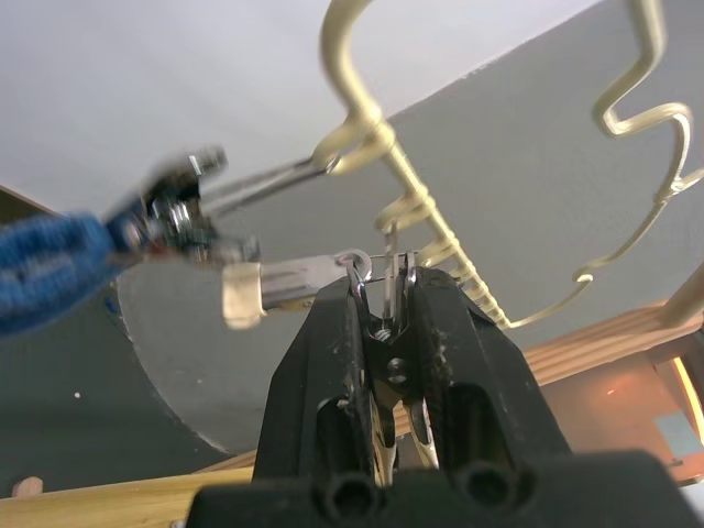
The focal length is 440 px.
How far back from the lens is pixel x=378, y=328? Approximately 4 inches
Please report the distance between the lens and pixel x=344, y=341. Approximately 3 inches
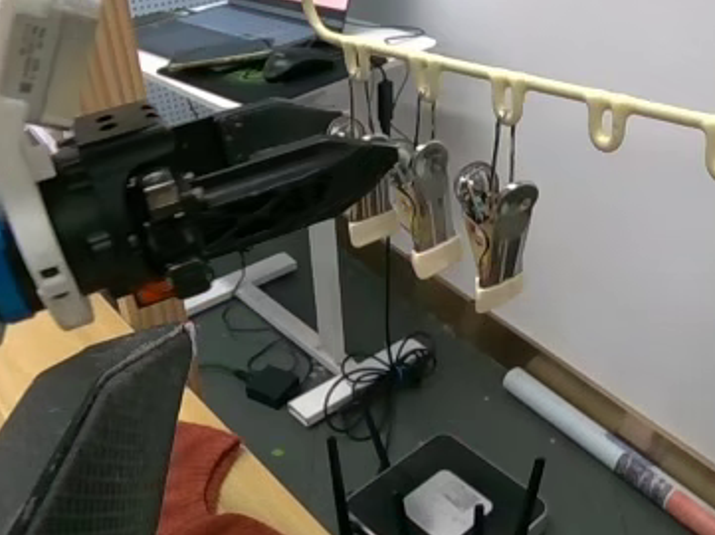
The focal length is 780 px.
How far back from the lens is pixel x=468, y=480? Approximately 46 inches
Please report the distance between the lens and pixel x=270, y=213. Approximately 10 inches
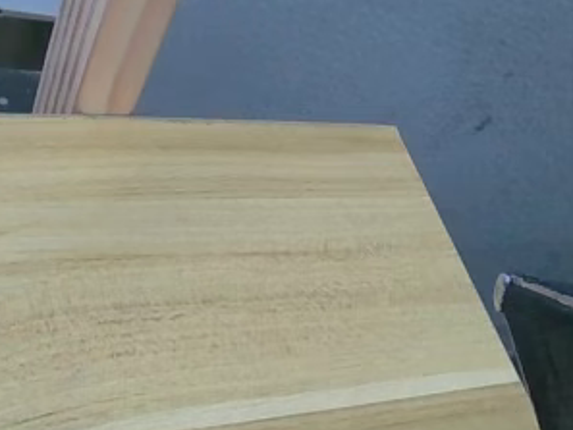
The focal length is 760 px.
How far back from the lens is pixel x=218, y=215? Approximately 9 inches
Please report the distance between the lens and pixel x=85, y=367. Approximately 7 inches
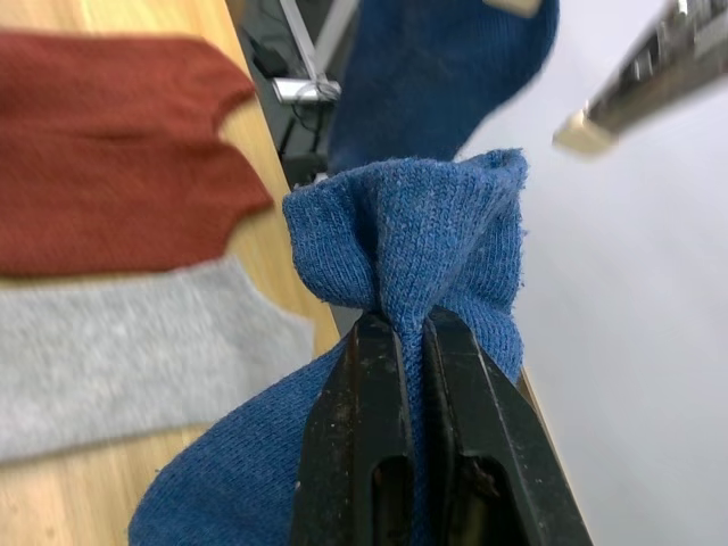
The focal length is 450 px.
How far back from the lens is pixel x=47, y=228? Approximately 9 inches
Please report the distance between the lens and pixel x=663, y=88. Approximately 5 inches
